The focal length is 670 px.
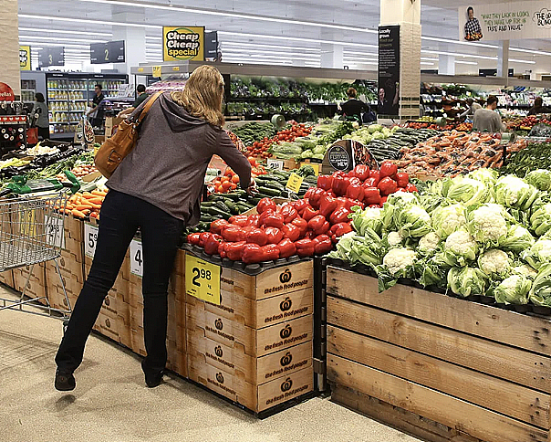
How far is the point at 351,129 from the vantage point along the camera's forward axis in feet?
28.3

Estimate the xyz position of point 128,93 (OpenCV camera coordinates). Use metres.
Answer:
(-3.23, -2.79, 14.78)

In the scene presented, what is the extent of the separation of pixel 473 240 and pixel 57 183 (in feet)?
10.2

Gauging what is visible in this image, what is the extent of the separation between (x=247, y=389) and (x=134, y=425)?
0.58m

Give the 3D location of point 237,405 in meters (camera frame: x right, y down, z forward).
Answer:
(-0.19, 0.95, 3.45)

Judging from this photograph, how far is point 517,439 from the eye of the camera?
270 centimetres

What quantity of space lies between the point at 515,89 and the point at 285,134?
41.0ft

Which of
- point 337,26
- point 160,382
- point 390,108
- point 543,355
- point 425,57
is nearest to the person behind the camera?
point 543,355

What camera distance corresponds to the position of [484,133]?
25.1ft

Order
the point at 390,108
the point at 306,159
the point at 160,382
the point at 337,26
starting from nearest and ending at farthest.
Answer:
1. the point at 160,382
2. the point at 306,159
3. the point at 390,108
4. the point at 337,26

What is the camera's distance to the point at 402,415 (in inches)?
125

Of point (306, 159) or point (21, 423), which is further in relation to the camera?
point (306, 159)

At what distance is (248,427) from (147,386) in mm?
766

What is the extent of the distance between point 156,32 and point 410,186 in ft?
70.8

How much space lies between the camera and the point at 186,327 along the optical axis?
3.75 metres

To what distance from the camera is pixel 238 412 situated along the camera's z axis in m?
3.42

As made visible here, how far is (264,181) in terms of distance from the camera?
15.6 feet

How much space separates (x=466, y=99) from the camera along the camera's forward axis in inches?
629

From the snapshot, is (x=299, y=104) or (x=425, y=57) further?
(x=425, y=57)

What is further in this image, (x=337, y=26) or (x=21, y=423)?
(x=337, y=26)

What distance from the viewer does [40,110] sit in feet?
49.1

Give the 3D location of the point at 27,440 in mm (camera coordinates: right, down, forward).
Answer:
(-1153, 1022, 3141)

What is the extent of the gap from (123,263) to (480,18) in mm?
10814
